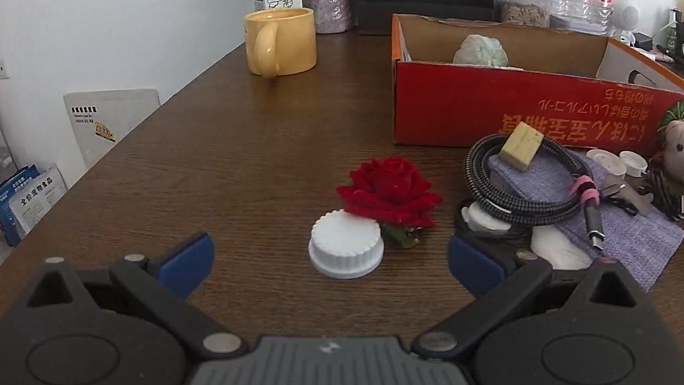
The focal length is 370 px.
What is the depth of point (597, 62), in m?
0.425
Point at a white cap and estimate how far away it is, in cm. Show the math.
Location: (346, 243)
Edges: (311, 234), (382, 259)
Span in pixels = √((382 − 311)² + (259 − 234)²) = 75 px
Physical span ≈ 4.0 cm
Depth = focal length × physical span ÷ span in pixels = 370 × 4.0 ÷ 75 = 19.7 cm
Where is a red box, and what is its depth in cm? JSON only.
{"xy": [521, 109], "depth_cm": 26.1}
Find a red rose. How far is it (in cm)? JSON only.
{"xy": [389, 189], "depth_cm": 20.1}
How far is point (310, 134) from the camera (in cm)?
32.6
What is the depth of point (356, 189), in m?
0.207
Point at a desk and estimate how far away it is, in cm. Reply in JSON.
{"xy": [215, 161], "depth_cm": 29.4}
